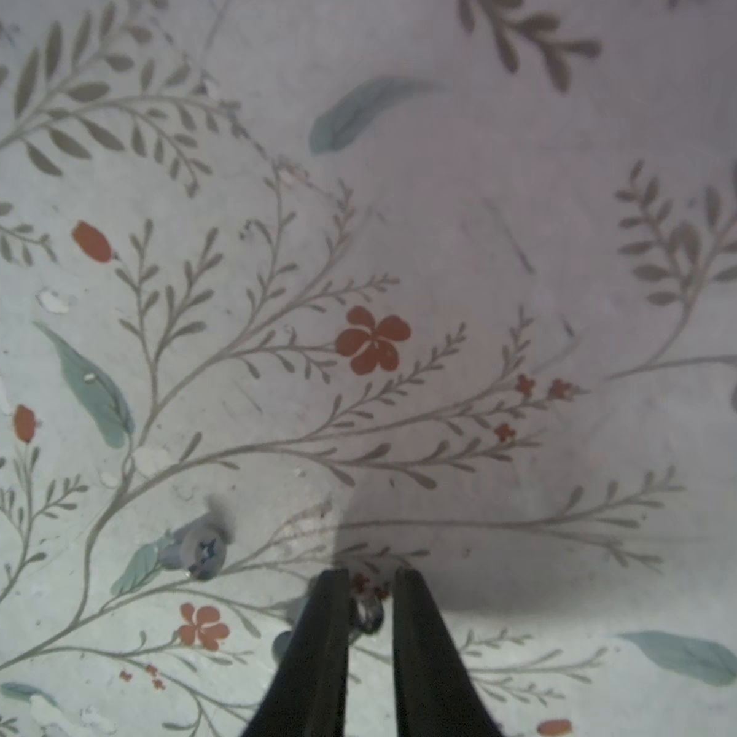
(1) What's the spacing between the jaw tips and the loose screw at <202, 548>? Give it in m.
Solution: 0.043 m.
